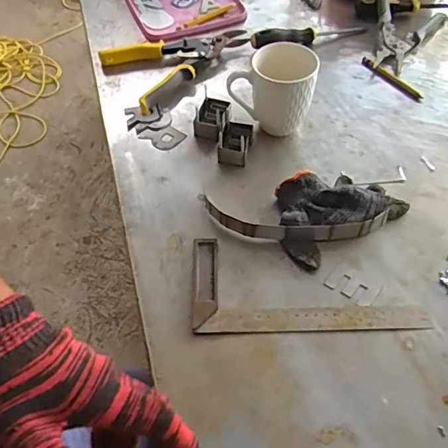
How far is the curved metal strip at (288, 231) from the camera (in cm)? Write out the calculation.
Edge pixels: (204, 202), (397, 219)
Real size: about 23.1 cm
Apparent size = sqrt((397 - 204)^2 + (219 - 202)^2) = 194 px
Focal length: about 490 px
Depth = focal length * real size / apparent size = 490 * 23.1 / 194 = 58.3 cm
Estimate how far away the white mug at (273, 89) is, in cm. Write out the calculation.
Edge pixels: (277, 42), (277, 137)
Real size: about 12.9 cm
Apparent size = 137 - 42 = 95 px
Depth = focal length * real size / apparent size = 490 * 12.9 / 95 = 66.5 cm
